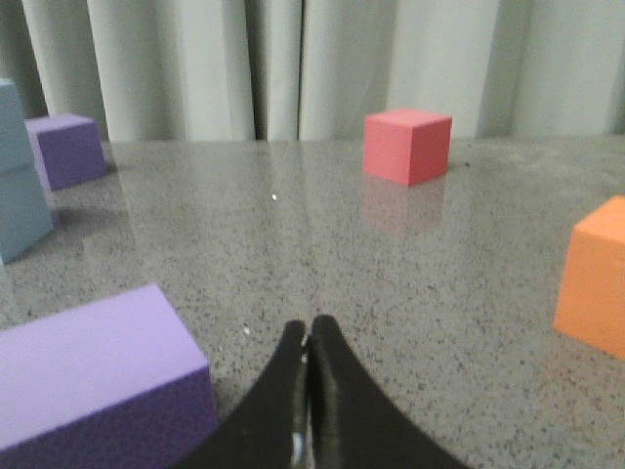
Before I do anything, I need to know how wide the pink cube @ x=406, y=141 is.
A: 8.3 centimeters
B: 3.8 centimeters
A
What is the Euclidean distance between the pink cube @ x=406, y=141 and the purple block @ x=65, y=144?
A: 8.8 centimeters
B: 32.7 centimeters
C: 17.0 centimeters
B
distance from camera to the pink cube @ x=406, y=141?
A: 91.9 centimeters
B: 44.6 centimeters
B
